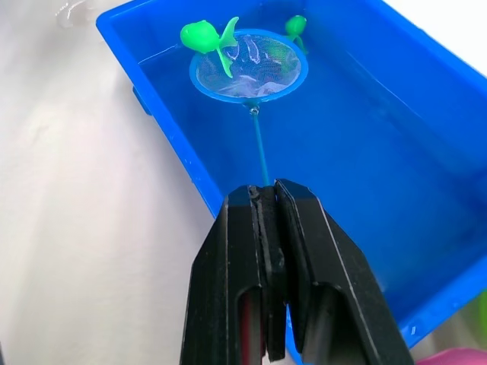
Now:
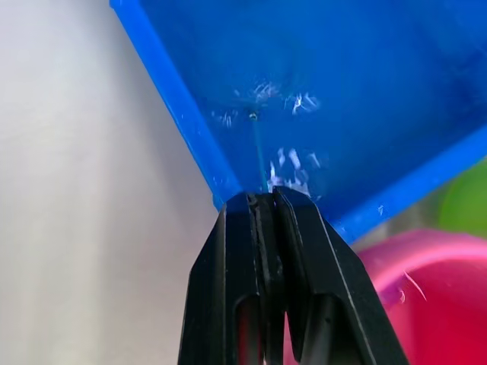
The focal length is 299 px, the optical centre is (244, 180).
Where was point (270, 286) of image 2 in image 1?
on the gripper
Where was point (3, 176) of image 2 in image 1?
[92, 302]
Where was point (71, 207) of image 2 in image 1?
[144, 327]
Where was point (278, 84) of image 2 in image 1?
hidden
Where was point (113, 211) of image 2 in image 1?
[178, 329]
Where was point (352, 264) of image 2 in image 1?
on the gripper
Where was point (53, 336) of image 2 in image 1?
out of view
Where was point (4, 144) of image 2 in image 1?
[95, 273]
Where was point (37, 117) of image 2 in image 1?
[119, 250]
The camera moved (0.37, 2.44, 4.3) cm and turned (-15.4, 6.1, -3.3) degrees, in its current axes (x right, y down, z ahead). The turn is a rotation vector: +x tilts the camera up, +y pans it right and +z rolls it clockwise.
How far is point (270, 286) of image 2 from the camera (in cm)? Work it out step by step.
In image 1: it moves with the camera, so can't triangulate
Estimated depth ~ 6.0 cm
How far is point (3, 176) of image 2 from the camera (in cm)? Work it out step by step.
In image 1: (92, 302)
Lens distortion: small
Corrected for the turn = (92, 302) rotated by (15.4, -6.1, 3.3) degrees = (57, 211)
Parallax in x = 57 - 3 = 54 px
Pixels from centre = 57 - 244 = -187 px
Depth = (focal length * move right - pixels from centre * move ahead) / parallax = (299 * 0.37 - (-187) * 4.3) / 54 = (110.63 - (-804.1)) / 54 = 914.73 / 54 = 16.9 cm
